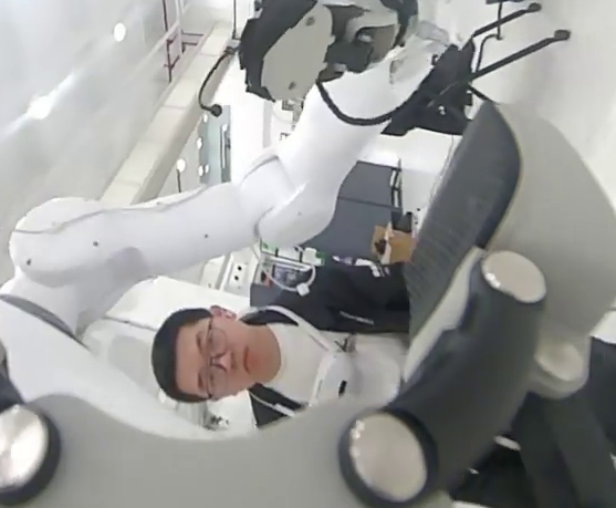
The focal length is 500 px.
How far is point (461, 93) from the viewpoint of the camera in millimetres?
2657

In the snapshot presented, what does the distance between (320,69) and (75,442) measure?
24.3 centimetres

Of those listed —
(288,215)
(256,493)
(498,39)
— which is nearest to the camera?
(256,493)

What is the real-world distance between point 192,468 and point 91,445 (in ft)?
0.04

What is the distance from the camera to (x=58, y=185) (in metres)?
4.94

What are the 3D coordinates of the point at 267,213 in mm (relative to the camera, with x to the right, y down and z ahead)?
(-48, -50, 571)

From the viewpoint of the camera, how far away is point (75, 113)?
4.85 meters

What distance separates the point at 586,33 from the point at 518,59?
466 mm

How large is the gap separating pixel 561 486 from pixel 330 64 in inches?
9.34

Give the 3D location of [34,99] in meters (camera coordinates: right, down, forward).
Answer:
(-2.659, -1.450, 4.245)

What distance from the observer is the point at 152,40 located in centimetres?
570.9

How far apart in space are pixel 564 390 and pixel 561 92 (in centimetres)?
254.5

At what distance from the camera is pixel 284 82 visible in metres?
0.26

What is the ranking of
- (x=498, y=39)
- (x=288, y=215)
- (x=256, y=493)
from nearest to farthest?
(x=256, y=493) → (x=288, y=215) → (x=498, y=39)

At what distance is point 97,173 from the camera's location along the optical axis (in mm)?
5501

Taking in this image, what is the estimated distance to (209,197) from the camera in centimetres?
56.7

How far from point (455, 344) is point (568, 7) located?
2656 mm

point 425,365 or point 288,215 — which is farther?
point 288,215

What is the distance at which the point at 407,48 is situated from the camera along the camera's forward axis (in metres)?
0.35

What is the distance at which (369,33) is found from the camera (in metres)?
0.29

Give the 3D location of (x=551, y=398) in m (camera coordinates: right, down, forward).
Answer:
(0.034, 0.018, 0.091)

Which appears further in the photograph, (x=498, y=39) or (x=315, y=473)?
(x=498, y=39)
